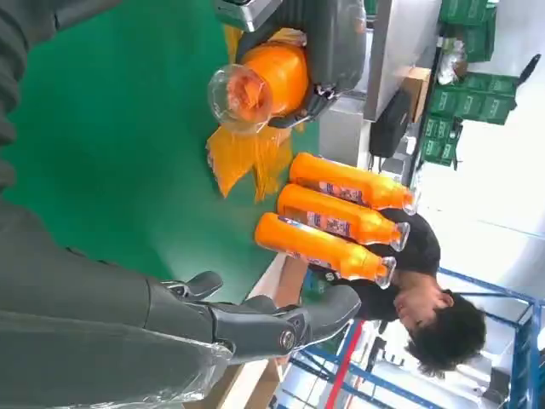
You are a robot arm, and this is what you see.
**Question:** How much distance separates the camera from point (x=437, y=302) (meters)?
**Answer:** Approximately 1.120 m.

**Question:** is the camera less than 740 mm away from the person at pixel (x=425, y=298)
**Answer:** No.

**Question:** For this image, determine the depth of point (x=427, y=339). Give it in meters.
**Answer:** Approximately 1.071 m.

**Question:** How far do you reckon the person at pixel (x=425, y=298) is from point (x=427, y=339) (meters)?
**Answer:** Approximately 0.124 m.

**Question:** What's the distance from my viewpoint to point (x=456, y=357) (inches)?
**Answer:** Approximately 40.2 in.

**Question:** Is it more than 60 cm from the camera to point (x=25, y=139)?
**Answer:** No.

